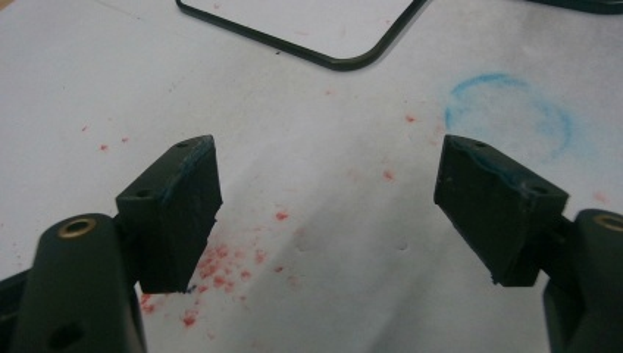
[INFO] pixel (25, 108) or pixel (204, 325) farther away: pixel (25, 108)
[INFO] distance from camera to pixel (429, 303): 10.3 centimetres
[INFO] farthest of pixel (428, 308) and pixel (215, 55): pixel (215, 55)
[INFO] pixel (34, 134) distance from lens: 18.7 centimetres
[INFO] camera-to-pixel (162, 68) distance: 19.2 centimetres
[INFO] Distance (pixel (25, 108), pixel (428, 308)): 25.6 centimetres
